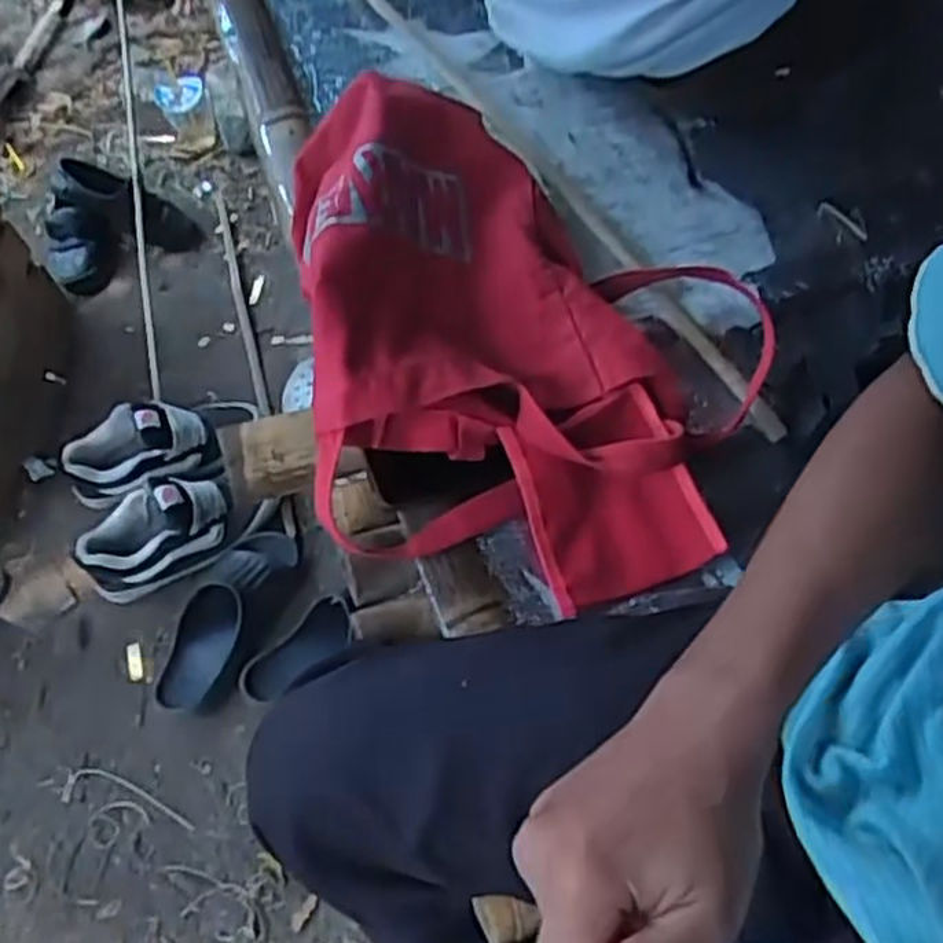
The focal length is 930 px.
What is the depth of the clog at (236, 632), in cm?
117.9
